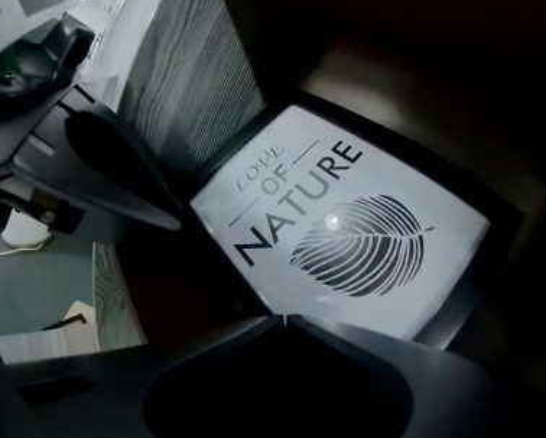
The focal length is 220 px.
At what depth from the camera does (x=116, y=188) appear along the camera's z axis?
9.0 cm

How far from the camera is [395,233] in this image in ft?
0.403

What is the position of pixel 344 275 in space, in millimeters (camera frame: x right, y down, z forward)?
(43, 34, 126)

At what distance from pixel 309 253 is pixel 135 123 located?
16.4 centimetres

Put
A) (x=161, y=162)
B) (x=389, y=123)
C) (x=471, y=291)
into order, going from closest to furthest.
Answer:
1. (x=471, y=291)
2. (x=389, y=123)
3. (x=161, y=162)

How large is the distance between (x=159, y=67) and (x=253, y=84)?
0.091m

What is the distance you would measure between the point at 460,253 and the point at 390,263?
0.153ft

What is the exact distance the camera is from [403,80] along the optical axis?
5.16 inches

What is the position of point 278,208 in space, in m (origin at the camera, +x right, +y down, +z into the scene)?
(0.003, -0.007, 0.147)

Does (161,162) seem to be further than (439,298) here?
Yes

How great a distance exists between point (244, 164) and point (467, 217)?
0.161 meters

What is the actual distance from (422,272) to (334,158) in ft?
0.305

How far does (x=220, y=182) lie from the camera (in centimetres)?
16.7

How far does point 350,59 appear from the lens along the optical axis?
15.6 centimetres

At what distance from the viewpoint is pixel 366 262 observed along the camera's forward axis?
0.124m

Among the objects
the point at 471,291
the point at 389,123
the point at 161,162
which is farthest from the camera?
the point at 161,162

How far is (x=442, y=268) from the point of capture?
11.1 centimetres

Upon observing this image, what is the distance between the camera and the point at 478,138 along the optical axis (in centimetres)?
10.4

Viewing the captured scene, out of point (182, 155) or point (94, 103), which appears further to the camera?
point (182, 155)

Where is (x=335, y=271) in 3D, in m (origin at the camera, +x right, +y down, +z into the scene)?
(0.038, 0.032, 0.128)

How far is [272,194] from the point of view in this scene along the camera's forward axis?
0.151 meters

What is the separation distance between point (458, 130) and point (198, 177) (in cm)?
20.1

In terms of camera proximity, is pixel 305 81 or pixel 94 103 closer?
pixel 94 103
